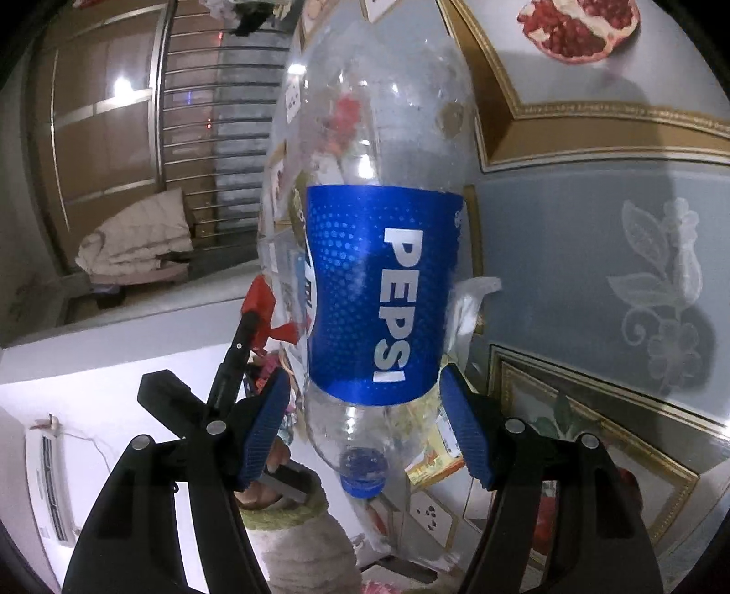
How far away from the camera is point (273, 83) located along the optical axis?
156.5 centimetres

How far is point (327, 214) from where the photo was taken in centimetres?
8.8

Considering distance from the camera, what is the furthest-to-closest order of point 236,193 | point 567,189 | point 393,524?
point 236,193, point 393,524, point 567,189

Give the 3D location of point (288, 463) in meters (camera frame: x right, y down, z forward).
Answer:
(-0.092, 0.202, 0.301)

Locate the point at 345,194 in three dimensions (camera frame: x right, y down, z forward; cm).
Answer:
(-0.5, -3.4, 8.3)

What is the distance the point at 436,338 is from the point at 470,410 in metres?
0.031

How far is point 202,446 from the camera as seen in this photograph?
66 mm

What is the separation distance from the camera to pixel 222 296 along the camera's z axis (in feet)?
4.750

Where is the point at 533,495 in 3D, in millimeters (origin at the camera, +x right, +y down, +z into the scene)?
(41, 46, 45)

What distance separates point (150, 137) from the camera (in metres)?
1.390

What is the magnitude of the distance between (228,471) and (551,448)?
9.6 centimetres

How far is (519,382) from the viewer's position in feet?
0.315

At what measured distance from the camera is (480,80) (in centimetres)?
7.9

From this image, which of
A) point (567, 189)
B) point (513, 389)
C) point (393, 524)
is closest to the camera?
point (567, 189)

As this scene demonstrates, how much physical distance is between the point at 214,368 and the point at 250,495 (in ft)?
4.072

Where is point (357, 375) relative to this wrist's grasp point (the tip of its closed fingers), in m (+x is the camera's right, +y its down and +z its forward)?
(-0.003, -0.010, -0.032)

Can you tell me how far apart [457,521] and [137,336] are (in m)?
1.565

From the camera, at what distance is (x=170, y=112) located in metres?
1.342

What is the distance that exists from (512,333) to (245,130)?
2374mm

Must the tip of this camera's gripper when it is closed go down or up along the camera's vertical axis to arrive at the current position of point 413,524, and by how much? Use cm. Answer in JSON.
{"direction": "down", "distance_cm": 16.6}

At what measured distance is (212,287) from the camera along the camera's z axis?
1.426 metres

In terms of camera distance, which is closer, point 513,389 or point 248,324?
point 513,389

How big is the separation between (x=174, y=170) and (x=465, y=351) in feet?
7.908

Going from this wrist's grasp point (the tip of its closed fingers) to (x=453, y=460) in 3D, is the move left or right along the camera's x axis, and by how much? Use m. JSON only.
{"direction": "right", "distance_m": 0.052}

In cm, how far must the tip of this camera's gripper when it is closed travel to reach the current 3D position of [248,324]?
20.0

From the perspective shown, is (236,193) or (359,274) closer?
(359,274)
